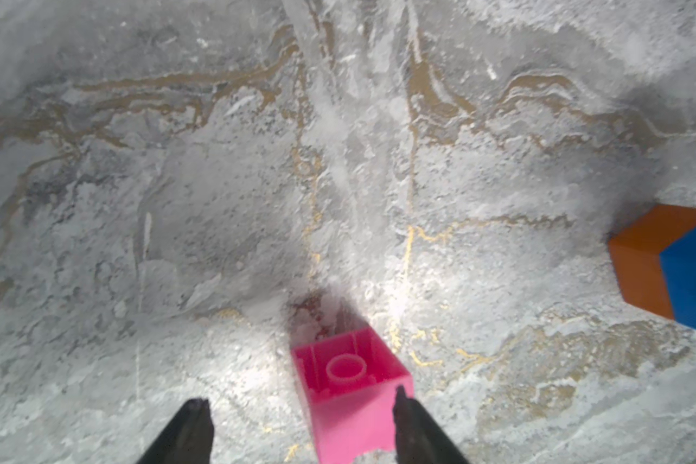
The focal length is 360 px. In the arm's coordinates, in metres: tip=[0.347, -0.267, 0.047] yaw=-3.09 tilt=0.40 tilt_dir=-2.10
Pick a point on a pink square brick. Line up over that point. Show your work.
Pink square brick: pixel (350, 371)
Where the gripper would land: (283, 358)
Error right in the image ≈ 0.018 m
Error up in the image ≈ 0.002 m
Image right, in the arm's axes = (cos(yaw), sin(yaw)) = (cos(-3.09), sin(-3.09)) = (-0.999, -0.052)
Image up, in the arm's axes = (-sin(yaw), cos(yaw)) = (0.052, -0.999)
Move = error right × image right + error up × image up = 0.018 × (-0.999, -0.052) + 0.002 × (0.052, -0.999) = (-0.018, -0.003) m
Target = tip + move = (0.347, -0.267) + (-0.018, -0.003) = (0.329, -0.270) m
Length of the move = √((-0.018)² + (-0.003)²) = 0.018 m
Lined up already (within 0.02 m)? 0.018 < 0.02, so yes
